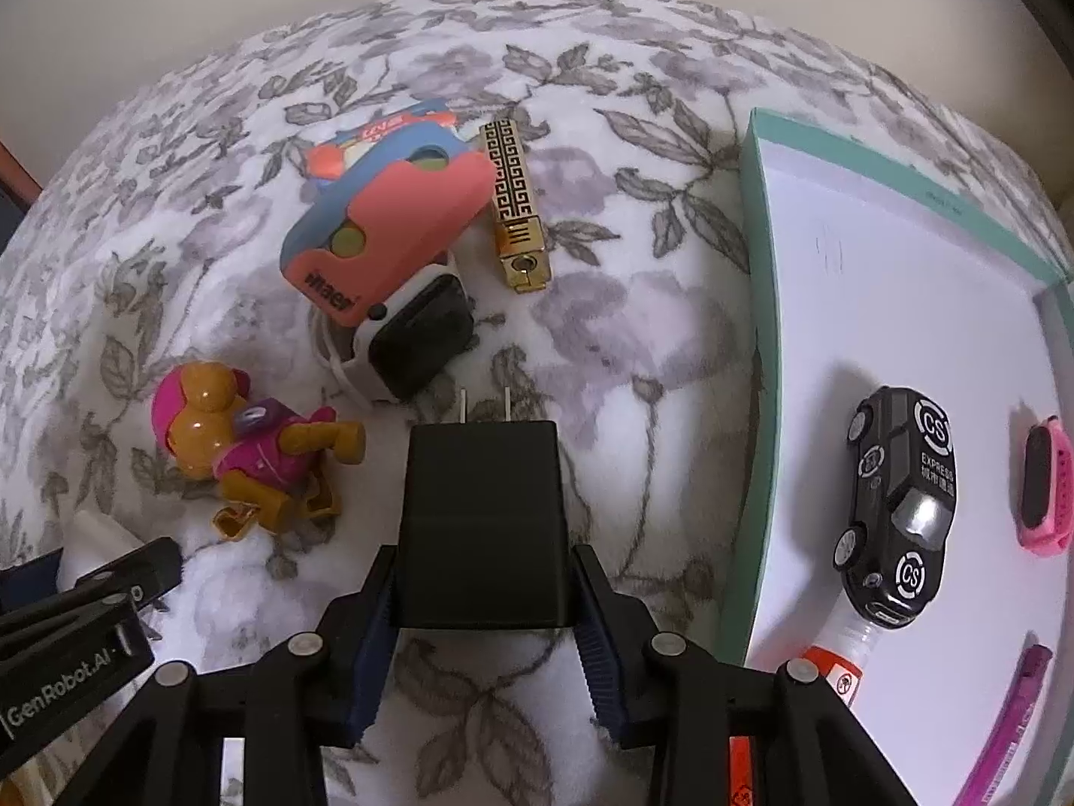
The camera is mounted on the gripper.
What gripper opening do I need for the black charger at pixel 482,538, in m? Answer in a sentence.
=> The width of the black charger at pixel 482,538 is 0.04 m.
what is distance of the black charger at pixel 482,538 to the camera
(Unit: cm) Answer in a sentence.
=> From the lens, the black charger at pixel 482,538 is about 10 cm away.
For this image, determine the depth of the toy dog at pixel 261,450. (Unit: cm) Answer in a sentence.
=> The toy dog at pixel 261,450 sits 13 cm from the camera.
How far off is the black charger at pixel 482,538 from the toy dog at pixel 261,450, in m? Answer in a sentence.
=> Measured point to point, the toy dog at pixel 261,450 and the black charger at pixel 482,538 are 0.07 m apart.
